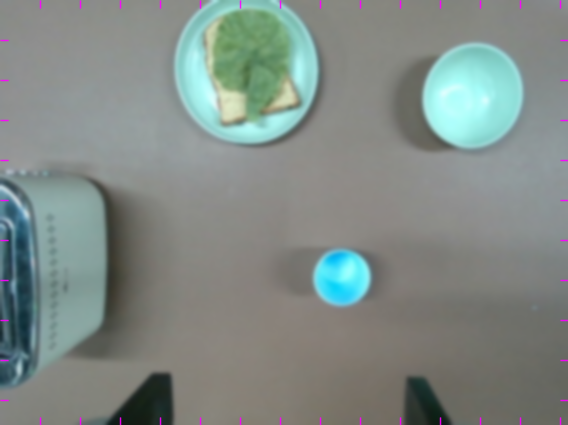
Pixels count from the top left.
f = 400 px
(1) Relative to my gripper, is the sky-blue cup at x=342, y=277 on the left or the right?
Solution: Right
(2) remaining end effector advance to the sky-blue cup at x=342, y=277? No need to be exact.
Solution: 45 cm
